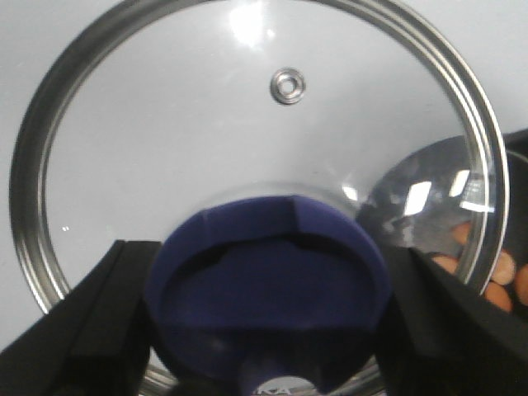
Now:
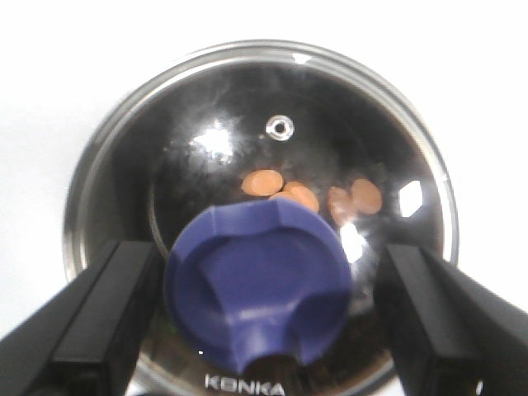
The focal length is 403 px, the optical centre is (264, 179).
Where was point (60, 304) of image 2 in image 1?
on the gripper
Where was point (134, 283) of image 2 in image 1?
on the gripper
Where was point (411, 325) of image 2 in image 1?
on the gripper
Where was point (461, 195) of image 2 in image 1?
out of view
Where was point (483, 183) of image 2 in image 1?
out of view
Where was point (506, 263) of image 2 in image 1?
out of view
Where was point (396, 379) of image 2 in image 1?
out of view
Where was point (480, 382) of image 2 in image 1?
on the gripper
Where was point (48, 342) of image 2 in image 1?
on the gripper
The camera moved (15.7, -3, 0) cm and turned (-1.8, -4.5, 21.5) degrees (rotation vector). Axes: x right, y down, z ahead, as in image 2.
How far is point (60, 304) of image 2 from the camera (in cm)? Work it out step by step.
In image 1: it moves with the camera, so can't triangulate
Depth ≈ 8.2 cm
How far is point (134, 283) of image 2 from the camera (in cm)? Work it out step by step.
In image 1: it moves with the camera, so can't triangulate
Depth ≈ 9.2 cm
